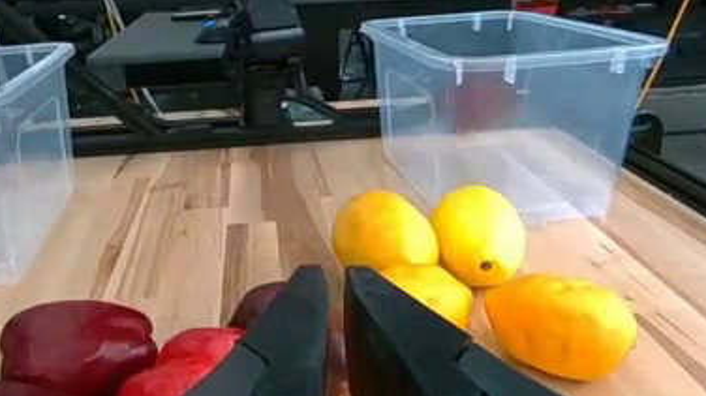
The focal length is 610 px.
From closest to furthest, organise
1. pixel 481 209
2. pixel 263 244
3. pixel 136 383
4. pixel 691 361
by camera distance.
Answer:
pixel 136 383 < pixel 691 361 < pixel 481 209 < pixel 263 244

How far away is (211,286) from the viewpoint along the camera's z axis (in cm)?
45.0

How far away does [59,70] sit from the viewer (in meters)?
0.540

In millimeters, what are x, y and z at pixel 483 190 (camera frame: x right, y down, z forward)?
(94, -6, 458)

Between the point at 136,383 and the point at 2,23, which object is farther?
the point at 2,23

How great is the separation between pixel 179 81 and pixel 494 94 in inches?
27.32

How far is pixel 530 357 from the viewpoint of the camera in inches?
13.89

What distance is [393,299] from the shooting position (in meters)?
0.090

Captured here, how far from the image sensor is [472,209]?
44.1 centimetres

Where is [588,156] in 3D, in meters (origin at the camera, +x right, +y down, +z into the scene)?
(0.199, -0.035, 0.541)

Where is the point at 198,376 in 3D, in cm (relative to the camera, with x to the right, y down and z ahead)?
(-6.7, 7.7, 26.0)

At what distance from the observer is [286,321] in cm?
8.1

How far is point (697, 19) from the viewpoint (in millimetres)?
2620

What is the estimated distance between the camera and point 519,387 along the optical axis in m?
0.066

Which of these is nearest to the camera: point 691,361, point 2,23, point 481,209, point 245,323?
point 245,323

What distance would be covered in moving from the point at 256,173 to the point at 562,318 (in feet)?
1.307

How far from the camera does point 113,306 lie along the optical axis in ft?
1.073

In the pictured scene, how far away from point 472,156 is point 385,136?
0.180m

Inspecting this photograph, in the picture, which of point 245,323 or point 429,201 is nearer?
point 245,323

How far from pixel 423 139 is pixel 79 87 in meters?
0.417

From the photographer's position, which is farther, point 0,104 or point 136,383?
point 0,104

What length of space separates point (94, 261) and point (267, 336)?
1.493 ft

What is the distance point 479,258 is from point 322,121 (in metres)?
0.397
